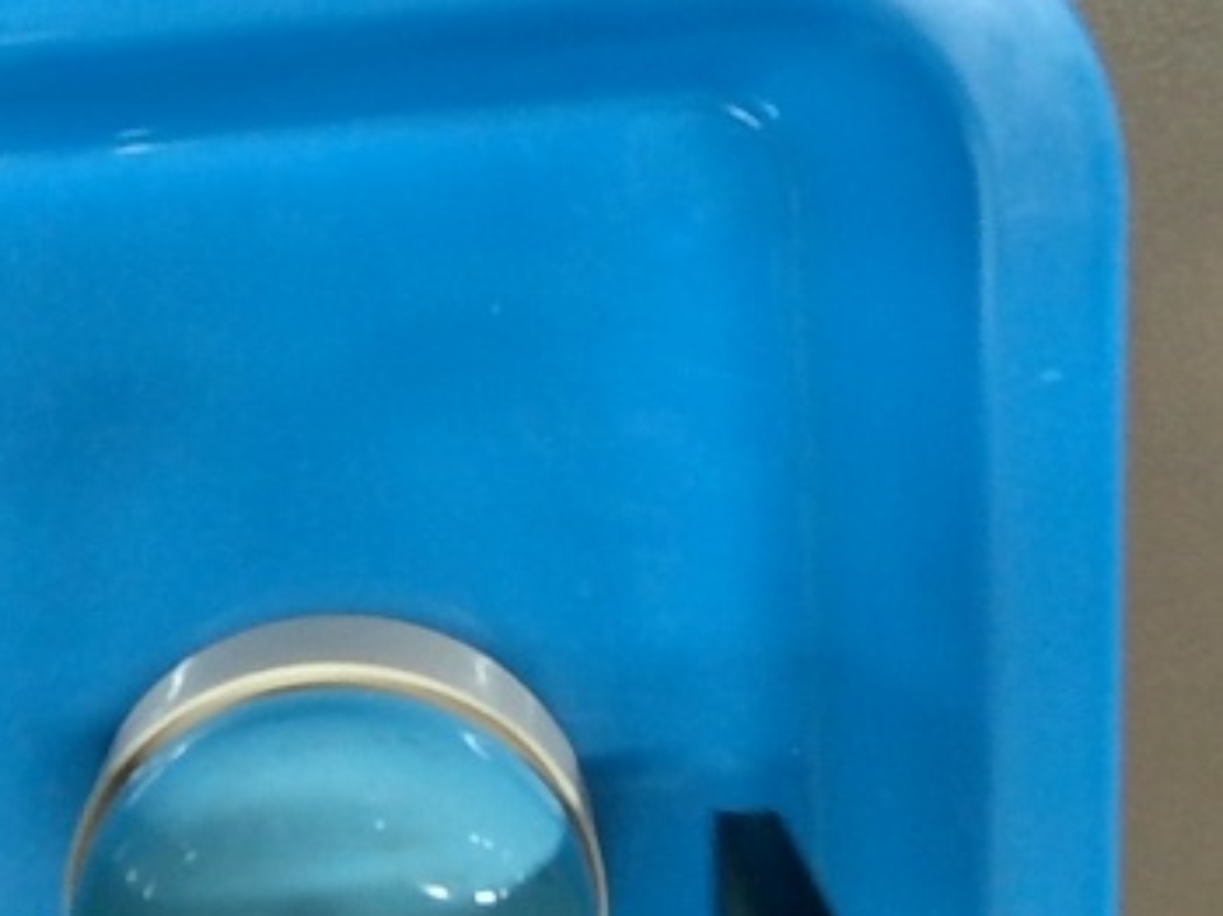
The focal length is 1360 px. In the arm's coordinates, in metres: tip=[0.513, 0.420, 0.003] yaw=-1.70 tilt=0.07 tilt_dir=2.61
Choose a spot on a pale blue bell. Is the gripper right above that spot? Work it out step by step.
Pale blue bell: pixel (340, 910)
Where the gripper would land: (338, 847)
Gap right in the picture ≈ 0.003 m
Gap up in the picture ≈ 0.011 m, after correcting for the viewing angle (in raw pixels, the point is below the landing spot)
Picture right, in the arm's axes = (cos(yaw), sin(yaw)) = (cos(-1.70), sin(-1.70)) = (-0.129, -0.992)
Picture up, in the arm's axes = (-sin(yaw), cos(yaw)) = (0.992, -0.129)
Move = gap right × picture right + gap up × picture up = 0.003 × (-0.129, -0.992) + 0.011 × (0.992, -0.129) = (0.011, -0.004) m
Target = tip + move = (0.513, 0.420) + (0.011, -0.004) = (0.524, 0.416) m
Length of the move = √(0.011² + (-0.004)²) = 0.012 m
Lined up (within 0.02 m)? 0.012 < 0.02, so yes
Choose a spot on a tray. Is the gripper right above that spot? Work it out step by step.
Tray: pixel (354, 242)
Where the gripper would land: (338, 847)
Gap right in the picture ≈ 0.004 m
Gap up in the picture ≈ 0.073 m
Picture right, in the arm's axes = (cos(yaw), sin(yaw)) = (cos(-1.70), sin(-1.70)) = (-0.129, -0.992)
Picture up, in the arm's axes = (-sin(yaw), cos(yaw)) = (0.992, -0.129)
Move = gap right × picture right + gap up × picture up = 0.004 × (-0.129, -0.992) + 0.073 × (0.992, -0.129) = (0.072, -0.013) m
Target = tip + move = (0.513, 0.420) + (0.072, -0.013) = (0.585, 0.407) m
Length of the move = √(0.072² + (-0.013)²) = 0.073 m
Lined up (within 0.02 m)? 0.073 ≥ 0.02, so no
